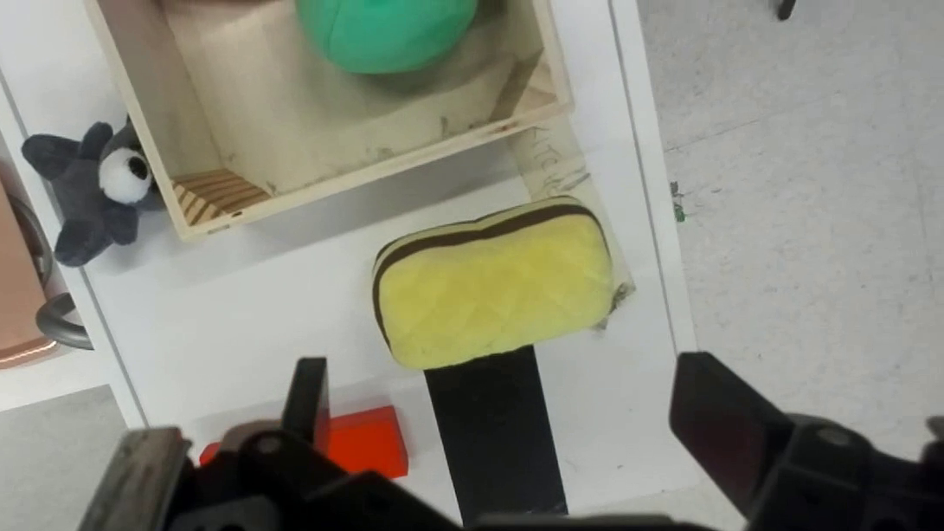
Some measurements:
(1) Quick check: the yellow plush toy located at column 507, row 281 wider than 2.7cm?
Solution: yes
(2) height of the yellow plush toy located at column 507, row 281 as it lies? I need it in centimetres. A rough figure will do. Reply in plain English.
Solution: It stands 5cm high.
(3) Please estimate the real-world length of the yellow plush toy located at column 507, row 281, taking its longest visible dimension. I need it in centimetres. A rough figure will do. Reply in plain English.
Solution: 9cm end to end.
